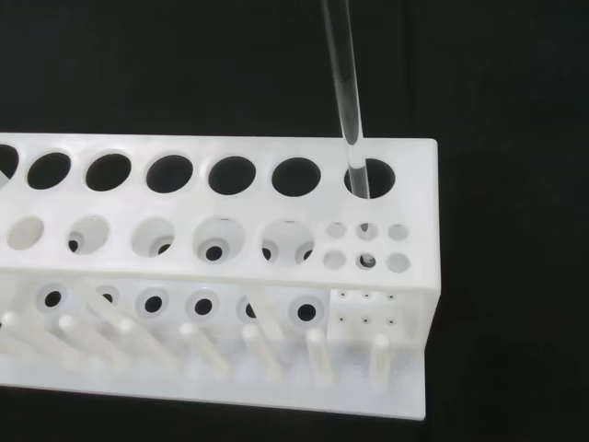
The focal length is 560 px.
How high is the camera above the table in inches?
Approximately 11.3 inches.
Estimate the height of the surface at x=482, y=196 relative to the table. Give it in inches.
Approximately 0.0 inches.
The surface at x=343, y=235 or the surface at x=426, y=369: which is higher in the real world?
The surface at x=343, y=235.
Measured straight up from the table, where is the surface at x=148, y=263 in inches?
Approximately 3.4 inches.
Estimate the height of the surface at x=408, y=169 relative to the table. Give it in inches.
Approximately 3.4 inches.
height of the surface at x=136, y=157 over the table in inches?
Approximately 3.4 inches.
